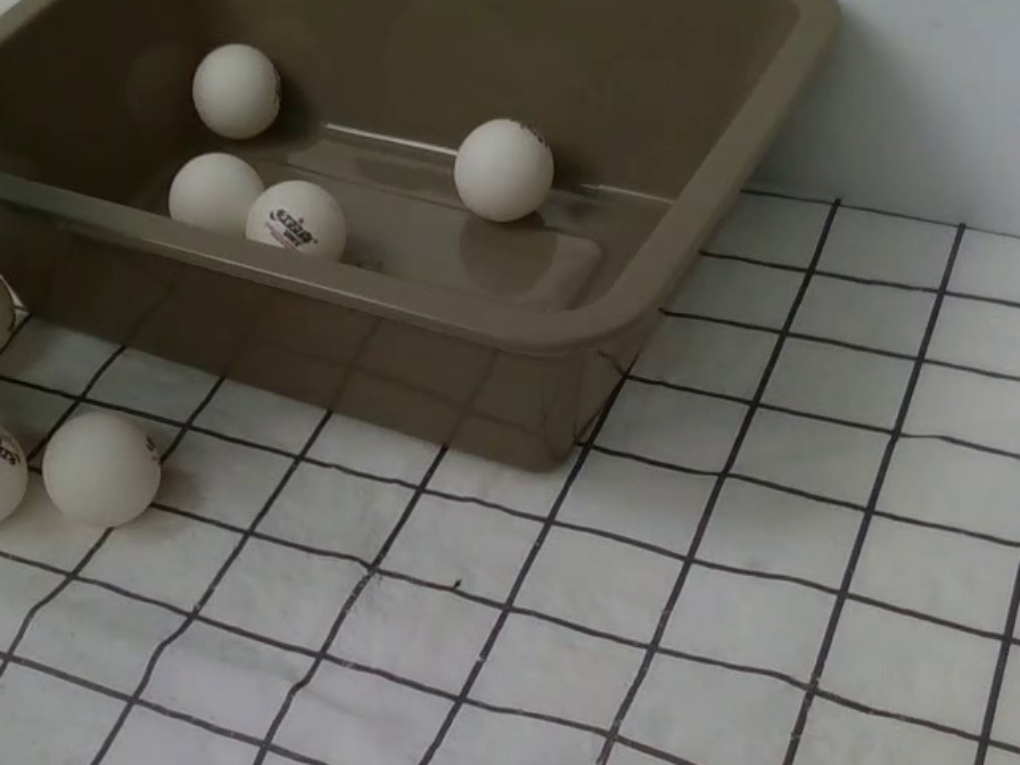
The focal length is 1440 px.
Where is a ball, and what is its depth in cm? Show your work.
Pixel: (502, 156)
Endpoints: (503, 120), (503, 221)
Size in pixels = 221 − 120 = 101 px
Real size ≈ 4.1 cm
Distance from the camera = focal length × real size / size in pixels = 1440 × 4.1 / 101 = 58.5 cm
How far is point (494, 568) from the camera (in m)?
0.488
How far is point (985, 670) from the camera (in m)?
0.436
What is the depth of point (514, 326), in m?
0.434
